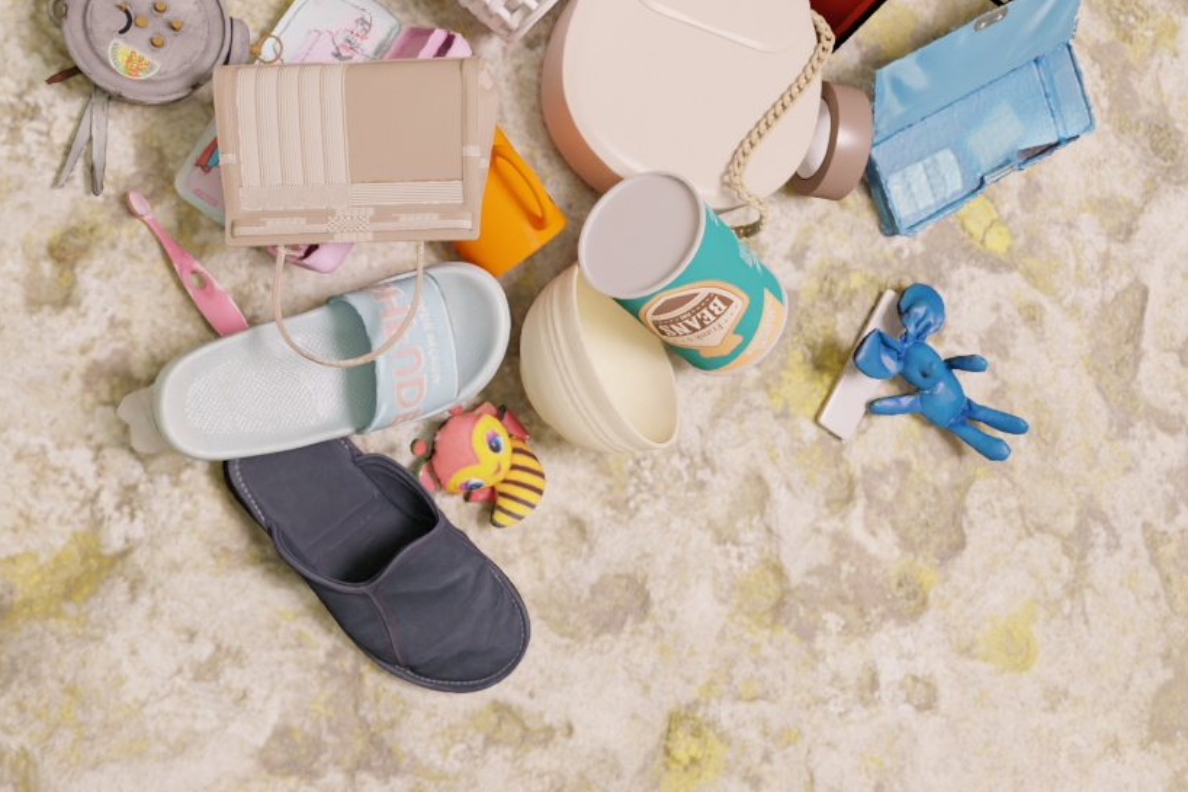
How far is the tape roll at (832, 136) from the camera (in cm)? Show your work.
Edges: (855, 87), (817, 198)
Real size parallel to the image plane: about 9.4 cm
Size in pixels = sqrt((855 - 817)^2 + (198 - 87)^2) = 117 px
Focal length: about 1330 px
Distance = focal length * real size / size in pixels = 1330 * 9.4 / 117 = 106.9 cm
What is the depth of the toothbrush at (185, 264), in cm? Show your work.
Edges: (134, 192), (235, 333)
Real size parallel to the image plane: about 12.1 cm
Size in pixels = sqrt((235 - 134)^2 + (333 - 192)^2) = 173 px
Distance = focal length * real size / size in pixels = 1330 * 12.1 / 173 = 93.0 cm
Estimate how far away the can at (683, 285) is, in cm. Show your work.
Edges: (597, 201), (776, 343)
Real size parallel to the image plane: about 16.8 cm
Size in pixels = sqrt((776 - 597)^2 + (343 - 201)^2) = 228 px
Distance = focal length * real size / size in pixels = 1330 * 16.8 / 228 = 98.0 cm
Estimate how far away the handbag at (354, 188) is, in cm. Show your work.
Edges: (350, 62), (350, 367)
Real size parallel to the image plane: about 19.7 cm
Size in pixels = 367 - 62 = 305 px
Distance = focal length * real size / size in pixels = 1330 * 19.7 / 305 = 85.9 cm
